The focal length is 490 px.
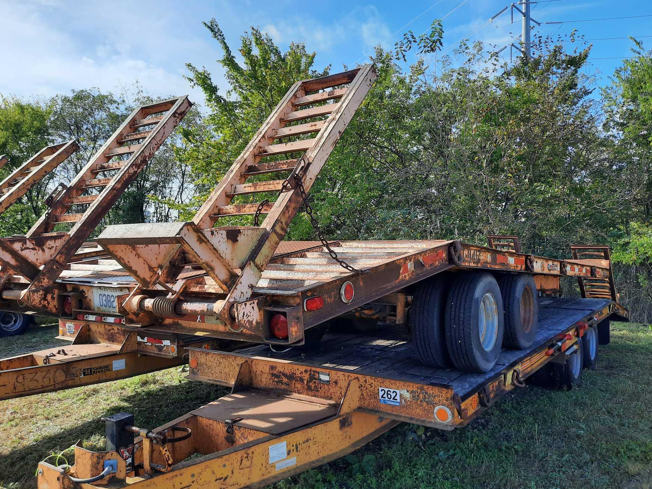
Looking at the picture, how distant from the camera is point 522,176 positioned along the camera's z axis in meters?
13.1

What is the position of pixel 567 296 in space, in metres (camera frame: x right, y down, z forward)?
(6.30, 1.35, 12.68)

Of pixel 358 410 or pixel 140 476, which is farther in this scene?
pixel 358 410

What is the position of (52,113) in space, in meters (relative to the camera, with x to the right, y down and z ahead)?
(-11.56, -5.55, 20.95)

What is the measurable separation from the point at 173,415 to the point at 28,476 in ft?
5.03

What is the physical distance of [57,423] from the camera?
5.35 metres

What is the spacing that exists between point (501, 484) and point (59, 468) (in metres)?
3.07

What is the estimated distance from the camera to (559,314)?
705cm

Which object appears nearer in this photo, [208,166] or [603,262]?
[603,262]

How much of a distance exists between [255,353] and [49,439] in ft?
7.45

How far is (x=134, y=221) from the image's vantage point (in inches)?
853

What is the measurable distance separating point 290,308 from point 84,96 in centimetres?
2275

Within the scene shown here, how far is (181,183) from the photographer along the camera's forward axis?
24596 mm

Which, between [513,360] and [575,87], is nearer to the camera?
[513,360]

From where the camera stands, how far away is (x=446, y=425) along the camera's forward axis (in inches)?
124

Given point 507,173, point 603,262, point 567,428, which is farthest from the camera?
point 507,173

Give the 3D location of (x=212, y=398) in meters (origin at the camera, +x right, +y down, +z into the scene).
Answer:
(-1.34, 1.81, 5.89)

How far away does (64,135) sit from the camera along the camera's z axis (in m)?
21.8

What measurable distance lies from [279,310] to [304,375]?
44.8 inches

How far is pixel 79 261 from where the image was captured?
18.8 feet

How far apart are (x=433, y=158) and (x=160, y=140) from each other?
959 cm

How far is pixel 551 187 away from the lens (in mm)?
12631

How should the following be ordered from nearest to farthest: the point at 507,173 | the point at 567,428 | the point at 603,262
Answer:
the point at 567,428 < the point at 603,262 < the point at 507,173
